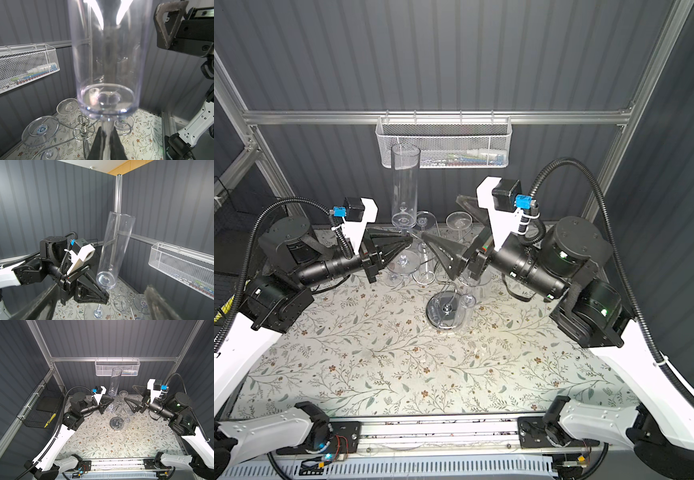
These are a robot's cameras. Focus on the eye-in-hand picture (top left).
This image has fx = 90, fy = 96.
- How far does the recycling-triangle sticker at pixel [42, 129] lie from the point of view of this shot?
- 20.5 cm
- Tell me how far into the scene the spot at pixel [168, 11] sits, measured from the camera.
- 12.0 cm
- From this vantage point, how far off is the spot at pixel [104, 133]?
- 8.1 cm
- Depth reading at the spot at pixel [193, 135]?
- 38.6 cm
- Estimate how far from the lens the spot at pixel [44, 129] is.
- 20.7 cm
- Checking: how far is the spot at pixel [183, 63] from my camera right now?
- 56.4 cm
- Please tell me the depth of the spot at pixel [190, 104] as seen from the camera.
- 63.7 cm
